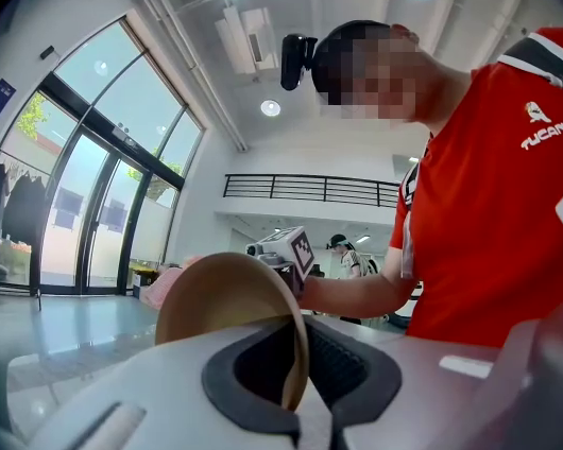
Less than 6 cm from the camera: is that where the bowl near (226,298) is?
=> nope
